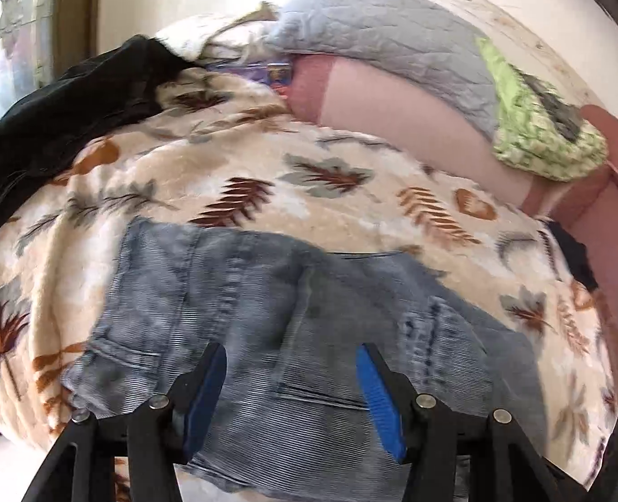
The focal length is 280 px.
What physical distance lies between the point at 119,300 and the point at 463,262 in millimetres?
401

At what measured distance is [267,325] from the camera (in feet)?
0.544

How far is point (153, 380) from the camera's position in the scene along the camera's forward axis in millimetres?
133

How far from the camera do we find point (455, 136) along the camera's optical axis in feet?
1.860

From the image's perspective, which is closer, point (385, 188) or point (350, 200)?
point (350, 200)

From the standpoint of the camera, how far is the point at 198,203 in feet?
0.961

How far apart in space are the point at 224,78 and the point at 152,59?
7.14 inches

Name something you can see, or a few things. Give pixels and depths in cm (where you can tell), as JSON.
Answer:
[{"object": "leaf-print blanket", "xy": [245, 157], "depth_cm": 38.8}, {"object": "grey quilted pillow", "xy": [381, 40]}, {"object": "green cloth", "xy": [538, 130]}, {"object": "black garment", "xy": [34, 139]}, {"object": "pink pillow", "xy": [404, 116], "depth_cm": 57.0}]

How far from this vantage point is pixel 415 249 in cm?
34.0

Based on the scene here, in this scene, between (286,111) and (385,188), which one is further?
(286,111)

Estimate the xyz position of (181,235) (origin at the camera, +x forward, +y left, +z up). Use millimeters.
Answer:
(192, 95, 13)

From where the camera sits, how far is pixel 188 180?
1.002 ft

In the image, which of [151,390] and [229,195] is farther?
[229,195]

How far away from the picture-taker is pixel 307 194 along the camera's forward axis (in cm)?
35.5

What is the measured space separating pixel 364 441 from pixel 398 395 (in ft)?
0.363

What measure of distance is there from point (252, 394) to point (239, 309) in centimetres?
5.5

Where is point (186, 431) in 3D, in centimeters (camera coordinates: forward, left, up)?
(5.6, 3.1, -4.6)

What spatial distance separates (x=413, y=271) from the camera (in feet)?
0.911
